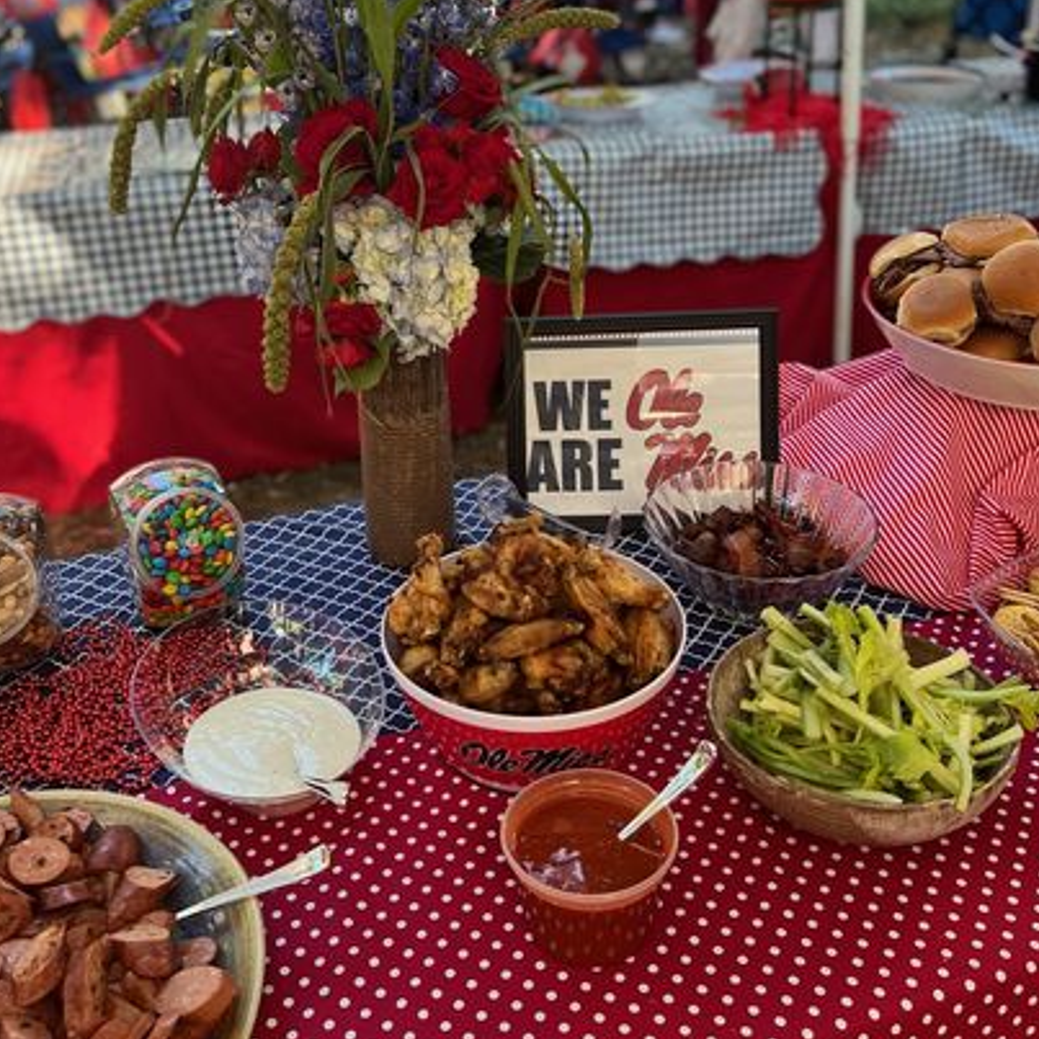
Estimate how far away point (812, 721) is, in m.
1.224
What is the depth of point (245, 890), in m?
1.077
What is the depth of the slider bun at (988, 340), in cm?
160.4
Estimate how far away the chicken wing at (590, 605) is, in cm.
124.5
